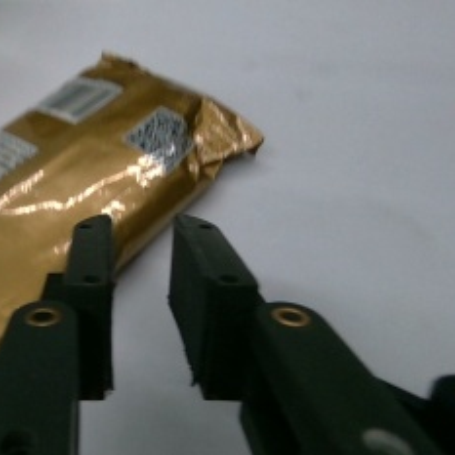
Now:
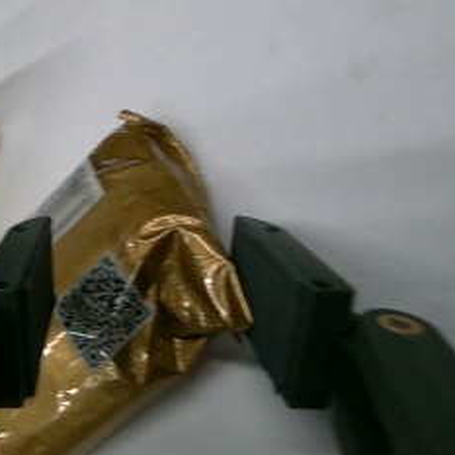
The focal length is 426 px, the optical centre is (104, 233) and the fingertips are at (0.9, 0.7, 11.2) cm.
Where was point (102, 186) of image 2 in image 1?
[119, 86]
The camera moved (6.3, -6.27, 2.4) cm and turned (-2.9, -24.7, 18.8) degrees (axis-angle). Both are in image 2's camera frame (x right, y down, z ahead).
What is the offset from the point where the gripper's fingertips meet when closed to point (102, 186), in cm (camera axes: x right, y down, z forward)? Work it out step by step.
Same point in image 1: (119, 86)
Lens distortion: small
Without the rotation = (119, 86) rotated by (2.9, 24.7, -18.8) degrees = (256, 18)
Parallax in y = 18 - 186 = -168 px
Pixels from centre = 18 - 233 = -215 px
Depth = (focal length * move down - pixels from centre * move ahead) / parallax = (426 * (-6.27) - (-215) * 2.4) / (-168) = (-2671.02 - (-516)) / (-168) = -2155.02 / (-168) = 12.8 cm
Right of the camera = (x - centre x) * depth / focal length = (102 - 104) * 12.8 / 426 = -0.1 cm
Down from the camera = (y - centre y) * depth / focal length = (186 - 233) * 12.8 / 426 = -1.4 cm
Offset = (right, down, depth) - fingertips = (-0.1, -1.4, 12.8) - (0.9, 0.7, 11.2) = (-1.0, -2.1, 1.6) cm
Between the fingers? no
